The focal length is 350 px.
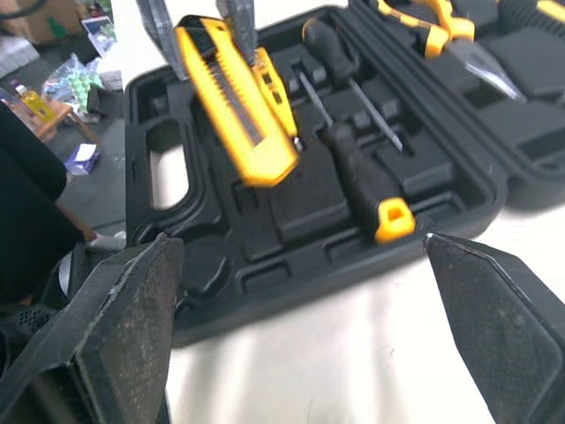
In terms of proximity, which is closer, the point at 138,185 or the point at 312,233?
the point at 312,233

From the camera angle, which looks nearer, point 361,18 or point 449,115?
point 449,115

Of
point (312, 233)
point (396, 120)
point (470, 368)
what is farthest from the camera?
point (396, 120)

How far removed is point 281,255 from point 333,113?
0.326 ft

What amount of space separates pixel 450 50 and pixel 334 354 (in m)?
0.200

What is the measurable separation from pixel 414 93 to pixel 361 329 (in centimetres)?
13.9

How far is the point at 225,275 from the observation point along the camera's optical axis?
0.587 feet

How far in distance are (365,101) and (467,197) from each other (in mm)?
89

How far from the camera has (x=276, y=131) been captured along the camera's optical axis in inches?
6.47

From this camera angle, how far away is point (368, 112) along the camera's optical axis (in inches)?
8.45

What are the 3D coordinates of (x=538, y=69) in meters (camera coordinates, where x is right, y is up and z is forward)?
(0.145, 0.081, 0.194)

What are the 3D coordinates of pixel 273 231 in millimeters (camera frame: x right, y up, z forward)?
(-5, -10, 189)

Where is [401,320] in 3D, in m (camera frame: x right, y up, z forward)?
(0.053, -0.048, 0.155)

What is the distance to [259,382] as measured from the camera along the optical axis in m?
0.154

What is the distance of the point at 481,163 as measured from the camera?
0.167 metres

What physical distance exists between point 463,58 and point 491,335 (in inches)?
7.90

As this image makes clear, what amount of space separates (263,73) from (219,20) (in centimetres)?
6.0

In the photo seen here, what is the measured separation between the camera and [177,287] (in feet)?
0.309

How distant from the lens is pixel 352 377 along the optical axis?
147 millimetres

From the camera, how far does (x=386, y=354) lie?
0.488 feet

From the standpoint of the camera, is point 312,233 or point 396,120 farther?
point 396,120

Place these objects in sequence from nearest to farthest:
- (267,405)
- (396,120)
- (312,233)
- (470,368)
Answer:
(470,368), (267,405), (312,233), (396,120)

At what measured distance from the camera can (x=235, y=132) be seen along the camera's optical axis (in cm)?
16.5
